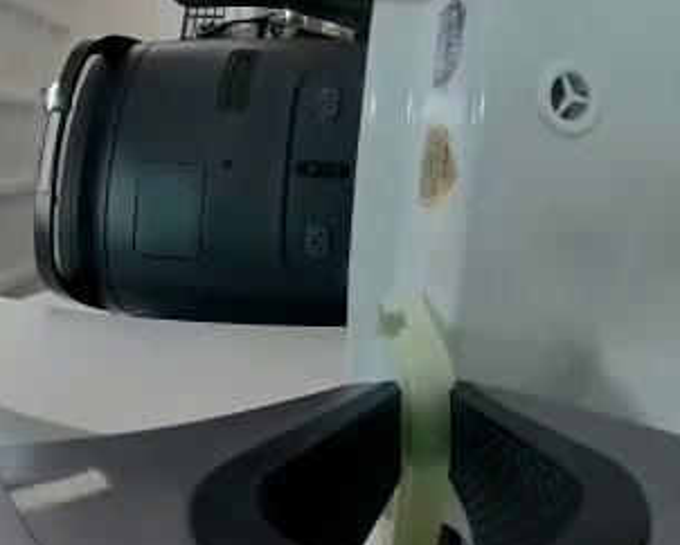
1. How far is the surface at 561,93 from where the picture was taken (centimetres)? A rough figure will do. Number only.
9
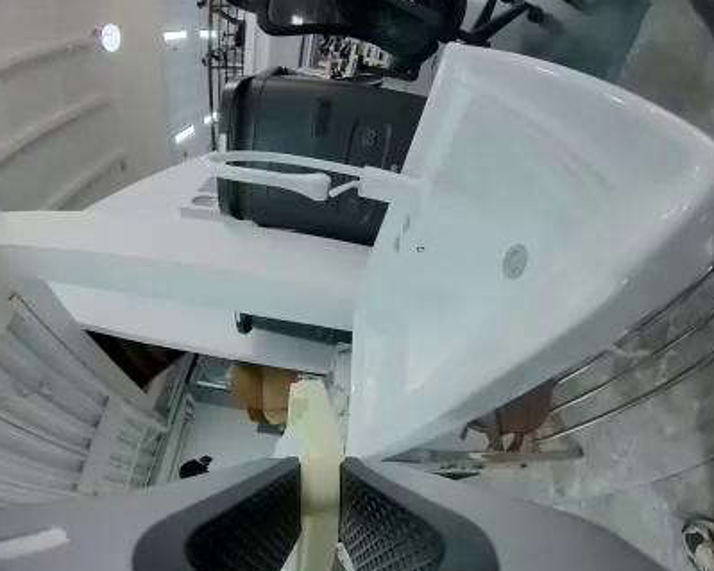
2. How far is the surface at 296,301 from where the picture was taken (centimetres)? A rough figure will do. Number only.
85
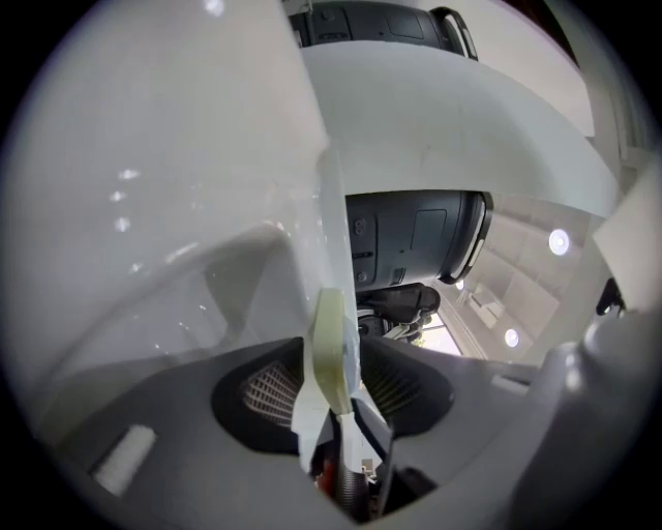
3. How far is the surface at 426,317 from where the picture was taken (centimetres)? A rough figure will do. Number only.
110
